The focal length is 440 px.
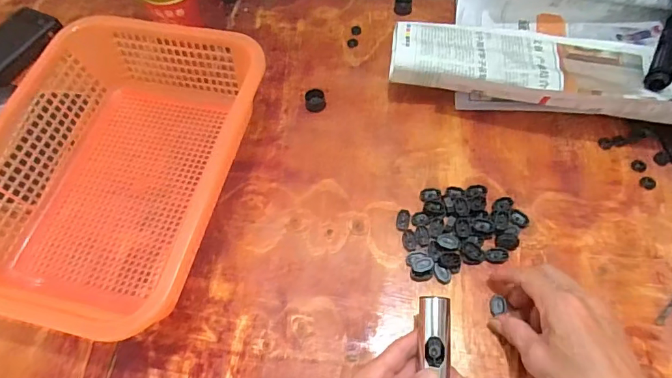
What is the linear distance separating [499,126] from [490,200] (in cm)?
10.4

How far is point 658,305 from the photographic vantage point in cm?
40.7

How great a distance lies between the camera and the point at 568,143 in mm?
496

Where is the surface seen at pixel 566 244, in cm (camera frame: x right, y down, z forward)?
(23.3, 5.6, 43.9)

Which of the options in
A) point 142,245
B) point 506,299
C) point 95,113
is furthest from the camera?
point 95,113

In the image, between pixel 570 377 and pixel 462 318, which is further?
pixel 462 318

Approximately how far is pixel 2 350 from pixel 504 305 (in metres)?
0.488

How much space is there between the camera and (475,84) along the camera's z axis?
0.486m

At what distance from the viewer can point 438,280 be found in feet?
1.400

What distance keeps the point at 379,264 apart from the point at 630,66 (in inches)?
15.00

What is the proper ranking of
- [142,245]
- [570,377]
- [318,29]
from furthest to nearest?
1. [318,29]
2. [142,245]
3. [570,377]

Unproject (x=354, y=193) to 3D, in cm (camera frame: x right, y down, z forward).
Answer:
(2.0, 0.5, 48.0)

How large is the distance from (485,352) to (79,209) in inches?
17.85

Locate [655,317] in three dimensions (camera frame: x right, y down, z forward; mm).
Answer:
(295, 119, 402)

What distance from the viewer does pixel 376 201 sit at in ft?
1.560

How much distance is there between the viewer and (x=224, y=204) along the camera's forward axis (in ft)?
1.593

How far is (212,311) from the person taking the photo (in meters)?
0.433

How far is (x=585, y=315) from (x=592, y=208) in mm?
167

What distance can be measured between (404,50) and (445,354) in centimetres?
32.0

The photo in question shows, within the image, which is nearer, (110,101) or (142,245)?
(142,245)

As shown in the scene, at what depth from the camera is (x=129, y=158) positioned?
518mm

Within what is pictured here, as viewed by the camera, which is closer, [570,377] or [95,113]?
[570,377]

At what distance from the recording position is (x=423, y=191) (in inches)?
18.63
